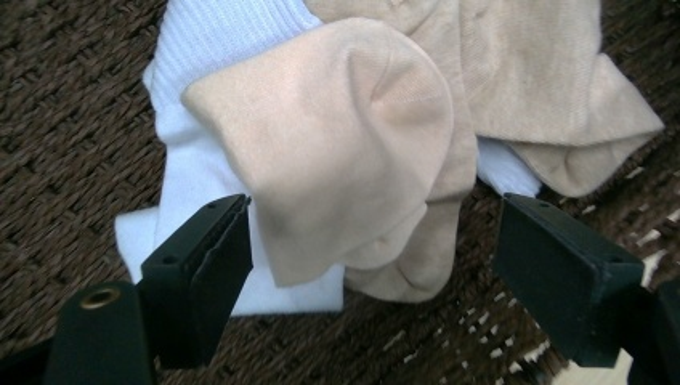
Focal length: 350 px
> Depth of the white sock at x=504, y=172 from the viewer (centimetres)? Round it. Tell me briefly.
The distance from the camera to the white sock at x=504, y=172 is 16 centimetres.
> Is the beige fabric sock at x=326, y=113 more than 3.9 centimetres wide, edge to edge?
yes
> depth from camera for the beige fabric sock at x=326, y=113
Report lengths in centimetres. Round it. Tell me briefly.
The distance between the lens and the beige fabric sock at x=326, y=113 is 12 centimetres.
